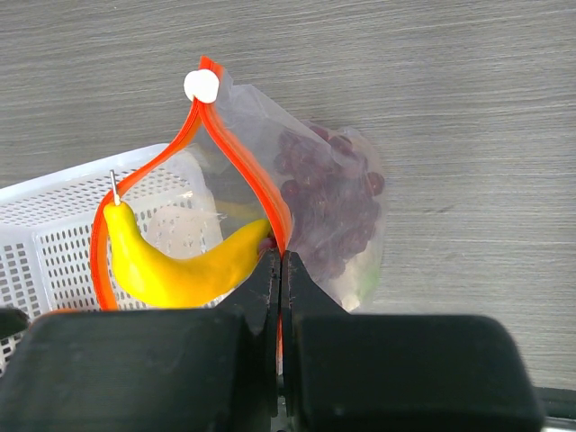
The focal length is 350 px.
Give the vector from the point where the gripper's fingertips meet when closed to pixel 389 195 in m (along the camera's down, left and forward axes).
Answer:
(-0.040, -0.112, 0.235)

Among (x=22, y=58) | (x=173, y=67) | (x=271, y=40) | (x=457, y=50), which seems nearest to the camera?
(x=457, y=50)

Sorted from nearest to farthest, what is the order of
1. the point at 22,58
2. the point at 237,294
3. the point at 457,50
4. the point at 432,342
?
the point at 432,342 < the point at 237,294 < the point at 457,50 < the point at 22,58

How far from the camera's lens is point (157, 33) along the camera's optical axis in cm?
42.6

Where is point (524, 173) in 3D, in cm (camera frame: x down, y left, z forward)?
(-4.3, -23.9, 35.6)

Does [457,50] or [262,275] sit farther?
[457,50]

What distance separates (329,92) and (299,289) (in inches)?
13.16

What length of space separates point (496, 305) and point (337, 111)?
0.27 meters

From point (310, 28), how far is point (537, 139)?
26.4 cm

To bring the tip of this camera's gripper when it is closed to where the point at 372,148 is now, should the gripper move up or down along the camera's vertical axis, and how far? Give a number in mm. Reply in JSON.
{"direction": "up", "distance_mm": 91}

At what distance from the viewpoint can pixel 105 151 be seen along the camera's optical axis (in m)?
0.45

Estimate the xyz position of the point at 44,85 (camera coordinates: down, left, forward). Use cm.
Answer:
(-17.4, 32.6, 46.4)

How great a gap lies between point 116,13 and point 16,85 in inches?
6.88

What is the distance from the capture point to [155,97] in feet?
1.42

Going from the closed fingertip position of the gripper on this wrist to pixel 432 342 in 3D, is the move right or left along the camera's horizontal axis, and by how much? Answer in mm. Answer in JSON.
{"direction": "right", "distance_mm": 16}

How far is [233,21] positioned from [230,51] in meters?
0.04

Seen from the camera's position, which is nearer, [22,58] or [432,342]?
[432,342]

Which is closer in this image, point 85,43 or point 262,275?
point 262,275

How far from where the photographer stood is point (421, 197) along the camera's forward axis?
1.238 ft

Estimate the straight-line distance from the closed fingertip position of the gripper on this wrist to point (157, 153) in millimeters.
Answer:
219

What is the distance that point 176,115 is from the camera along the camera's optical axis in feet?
1.41

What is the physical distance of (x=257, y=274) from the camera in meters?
0.11

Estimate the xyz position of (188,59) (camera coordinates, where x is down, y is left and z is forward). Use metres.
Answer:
(-0.187, 0.121, 0.420)

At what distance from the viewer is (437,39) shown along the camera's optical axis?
363mm

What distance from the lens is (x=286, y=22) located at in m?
0.39

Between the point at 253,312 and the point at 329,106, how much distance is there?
1.135 feet

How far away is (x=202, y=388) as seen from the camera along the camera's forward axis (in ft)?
0.10
